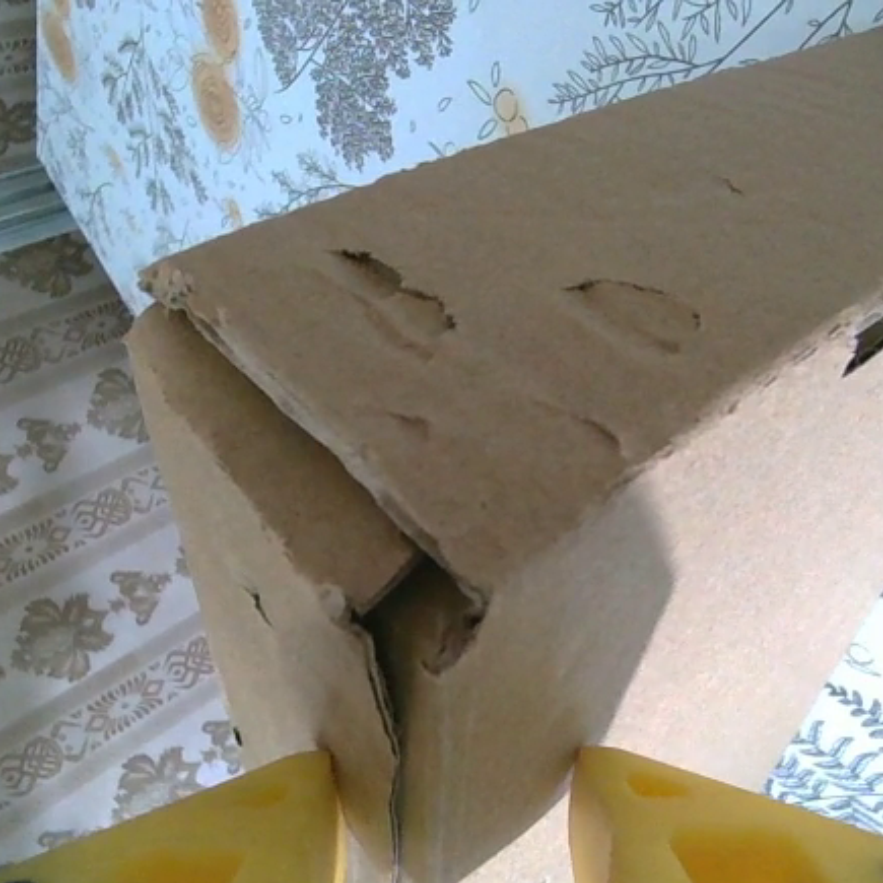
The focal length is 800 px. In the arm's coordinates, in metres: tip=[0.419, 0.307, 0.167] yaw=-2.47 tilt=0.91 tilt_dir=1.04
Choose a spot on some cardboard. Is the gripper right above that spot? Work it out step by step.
Cardboard: at (559, 435)
Spot straight below the gripper: (460, 788)
Error right in the image ≈ -0.001 m
Error up in the image ≈ 0.045 m
Image right, in the arm's axes = (cos(yaw), sin(yaw)) = (cos(-2.47), sin(-2.47)) = (-0.783, -0.622)
Image up, in the arm's axes = (-sin(yaw), cos(yaw)) = (0.622, -0.783)
Move = error right · image right + error up · image up = -0.001 · (-0.783, -0.622) + 0.045 · (0.622, -0.783) = (0.029, -0.035) m
Goal = tip + move = (0.419, 0.307) + (0.029, -0.035) = (0.448, 0.272) m
Length of the move = √(0.029² + (-0.035)²) = 0.045 m
Lined up (within 0.02 m)? 0.045 ≥ 0.02, so no
